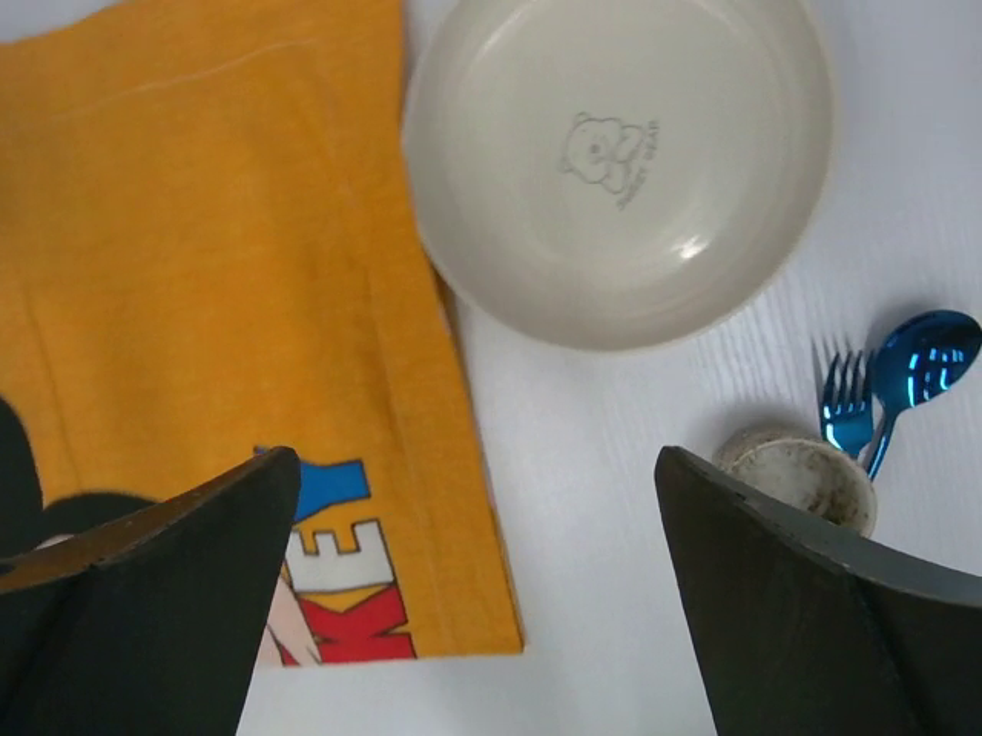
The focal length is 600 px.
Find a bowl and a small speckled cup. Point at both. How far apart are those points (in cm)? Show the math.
Bowl: at (614, 154), depth ≈ 30.6 cm
Small speckled cup: at (798, 479), depth ≈ 31.6 cm
Gap across the image ≈ 19.6 cm
Depth gap = 31.6 - 30.6 = 1.0 cm
Total distance = √(gap across the image² + depth gap²) = √(19.6² + 1.0²) = 19.6 cm
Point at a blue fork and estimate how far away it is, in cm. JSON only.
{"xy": [841, 407], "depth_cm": 30.5}
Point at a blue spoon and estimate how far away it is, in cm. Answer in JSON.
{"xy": [929, 358], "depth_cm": 28.2}
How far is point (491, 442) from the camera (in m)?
0.345
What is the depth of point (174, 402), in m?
0.377
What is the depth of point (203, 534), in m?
0.098
